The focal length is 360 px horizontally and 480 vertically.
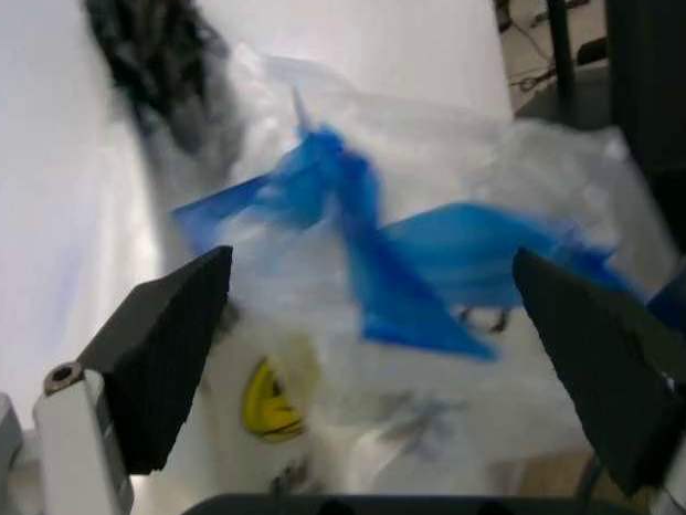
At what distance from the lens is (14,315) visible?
0.21m

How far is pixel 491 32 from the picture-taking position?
560mm

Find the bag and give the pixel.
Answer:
[399, 279]

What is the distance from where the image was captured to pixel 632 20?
1.806 ft

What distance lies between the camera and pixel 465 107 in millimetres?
515

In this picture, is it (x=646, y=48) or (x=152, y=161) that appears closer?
(x=152, y=161)

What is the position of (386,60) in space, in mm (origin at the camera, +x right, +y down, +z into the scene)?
(49, -166, 405)

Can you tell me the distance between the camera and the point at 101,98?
0.23m

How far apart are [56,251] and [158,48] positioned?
0.11 metres

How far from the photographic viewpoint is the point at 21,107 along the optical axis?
20.7 centimetres

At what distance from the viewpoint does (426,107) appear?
456 mm

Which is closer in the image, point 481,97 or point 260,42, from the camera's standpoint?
point 260,42

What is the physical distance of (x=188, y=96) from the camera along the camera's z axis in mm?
231

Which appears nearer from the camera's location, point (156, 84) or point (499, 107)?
point (156, 84)

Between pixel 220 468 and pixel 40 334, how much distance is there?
0.14 m

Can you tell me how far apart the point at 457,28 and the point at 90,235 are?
477 millimetres

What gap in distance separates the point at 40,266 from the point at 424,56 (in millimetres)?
417

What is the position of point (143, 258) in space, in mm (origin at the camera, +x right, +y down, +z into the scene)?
(-109, 0, 195)
